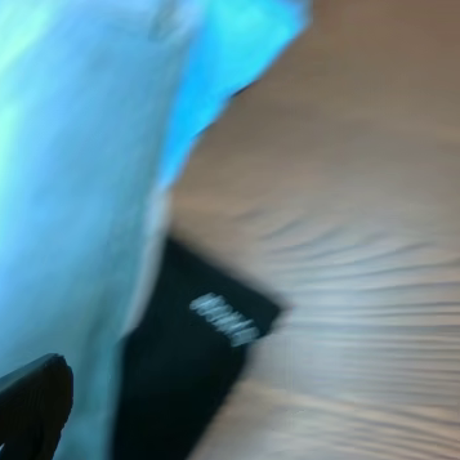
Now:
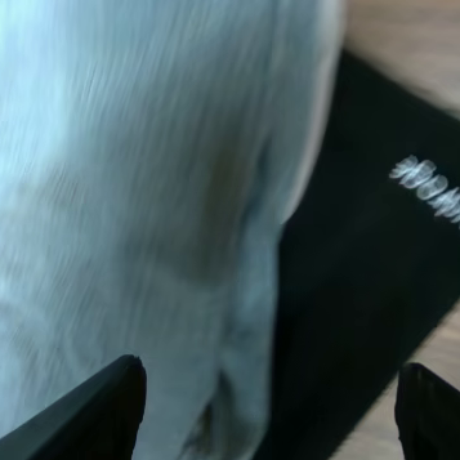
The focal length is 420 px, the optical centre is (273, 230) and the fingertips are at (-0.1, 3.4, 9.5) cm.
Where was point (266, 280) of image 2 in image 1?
[108, 373]
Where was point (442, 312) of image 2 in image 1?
[223, 394]
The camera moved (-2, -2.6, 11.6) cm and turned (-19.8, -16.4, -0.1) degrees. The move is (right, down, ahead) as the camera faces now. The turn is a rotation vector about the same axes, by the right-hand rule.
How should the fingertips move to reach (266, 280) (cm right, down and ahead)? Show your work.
Match in image 1: (108, 373)
Lens distortion: small
Without the rotation = (108, 373) rotated by (19.8, 16.4, 0.1) degrees = (242, 218)
Parallax in y = 218 - 280 = -62 px
Pixels from centre = 218 - 230 = -12 px
Depth = (focal length · move down - pixels from centre · move ahead) / parallax = (420 · (-2.6) - (-12) · 11.6) / (-62) = (-1092 - (-139.2)) / (-62) = -952.8 / (-62) = 15.4 cm
Right of the camera = (x - centre x) · depth / focal length = (266 - 273) · 15.4 / 420 = -0.3 cm
Down from the camera = (y - centre y) · depth / focal length = (280 - 230) · 15.4 / 420 = 1.8 cm
Offset = (right, down, depth) - fingertips = (-0.3, 1.8, 15.4) - (-0.1, 3.4, 9.5) = (-0.2, -1.6, 5.9) cm
Would the fingertips close on that exact spot? no
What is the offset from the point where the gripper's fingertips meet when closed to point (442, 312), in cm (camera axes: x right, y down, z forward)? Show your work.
Match in image 1: (223, 394)
Lens distortion: small
Without the rotation = (223, 394) rotated by (19.8, 16.4, 0.1) degrees = (344, 241)
Parallax in x = 344 - 442 = -98 px
Pixels from centre = 344 - 273 = 71 px
Depth = (focal length · move right - pixels from centre · move ahead) / parallax = (420 · (-2) - 71 · 11.6) / (-98) = (-840 - 823.6) / (-98) = -1663.6 / (-98) = 17.0 cm
Right of the camera = (x - centre x) · depth / focal length = (442 - 273) · 17.0 / 420 = 6.8 cm
Down from the camera = (y - centre y) · depth / focal length = (312 - 230) · 17.0 / 420 = 3.3 cm
Offset = (right, down, depth) - fingertips = (6.8, 3.3, 17.0) - (-0.1, 3.4, 9.5) = (6.9, -0.1, 7.5) cm
Would the fingertips close on that exact spot? no
